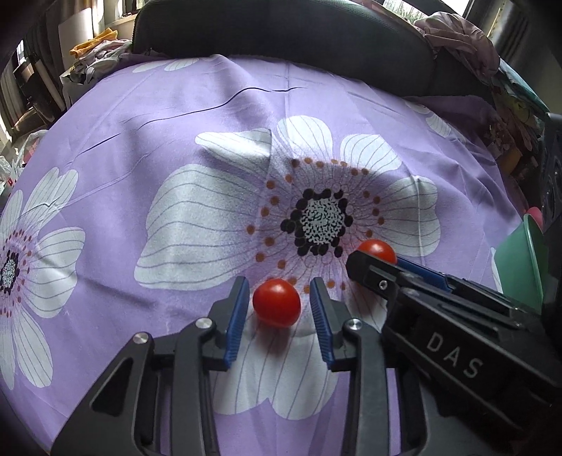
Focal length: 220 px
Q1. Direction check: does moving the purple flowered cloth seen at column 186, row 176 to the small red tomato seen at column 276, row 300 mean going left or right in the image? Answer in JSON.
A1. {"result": "right"}

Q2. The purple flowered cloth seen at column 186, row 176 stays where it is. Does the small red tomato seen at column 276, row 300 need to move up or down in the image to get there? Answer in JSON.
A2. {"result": "up"}

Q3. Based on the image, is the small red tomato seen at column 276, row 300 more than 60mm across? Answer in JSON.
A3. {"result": false}

